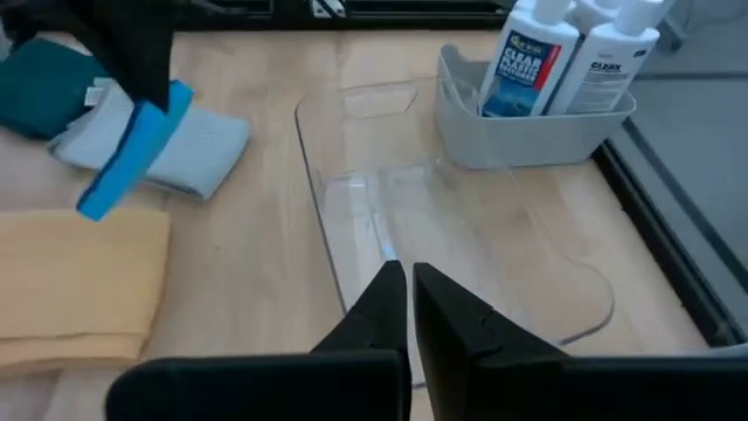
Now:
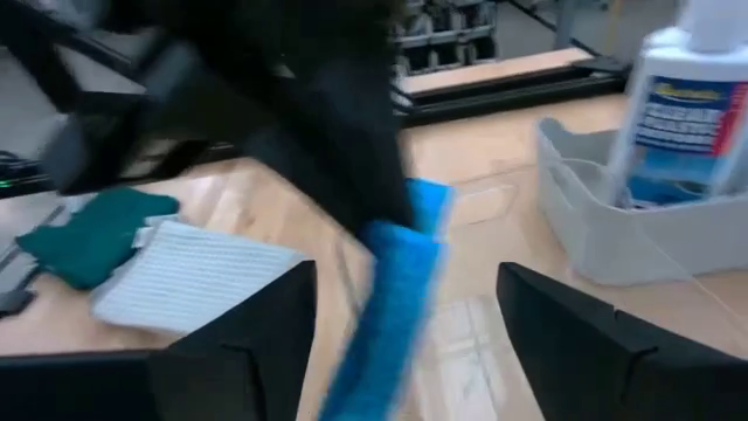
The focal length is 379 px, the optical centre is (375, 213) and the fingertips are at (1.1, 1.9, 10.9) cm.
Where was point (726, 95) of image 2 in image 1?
[545, 51]
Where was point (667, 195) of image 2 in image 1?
[509, 112]
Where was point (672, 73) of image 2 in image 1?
[522, 30]
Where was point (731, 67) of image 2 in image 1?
[552, 34]
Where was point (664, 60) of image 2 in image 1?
[519, 20]
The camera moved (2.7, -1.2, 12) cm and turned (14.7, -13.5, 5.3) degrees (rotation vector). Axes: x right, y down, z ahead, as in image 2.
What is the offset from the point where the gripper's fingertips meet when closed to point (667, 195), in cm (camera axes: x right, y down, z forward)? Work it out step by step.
Same point in image 1: (509, 112)
Lens distortion: too large to triangulate
Depth by eye ≈ 25.8 cm
Right of the camera ≈ 20.1 cm
Down from the camera ≈ -1.2 cm
Offset = (right, down, depth) − fingertips = (20.1, -1.2, 25.8) − (1.1, 1.9, 10.9) = (19.0, -3.1, 14.9) cm
Is that point where the fingertips would close? no
